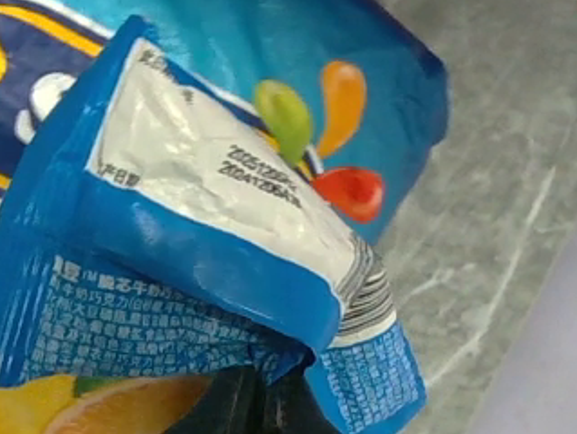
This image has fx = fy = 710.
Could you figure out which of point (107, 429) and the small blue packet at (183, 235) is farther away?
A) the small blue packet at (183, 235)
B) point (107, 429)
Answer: B
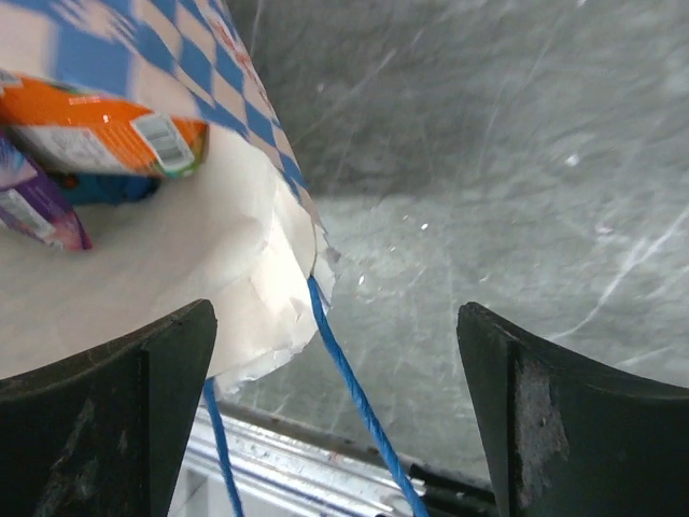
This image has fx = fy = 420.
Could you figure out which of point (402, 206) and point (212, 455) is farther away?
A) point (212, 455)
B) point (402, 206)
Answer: A
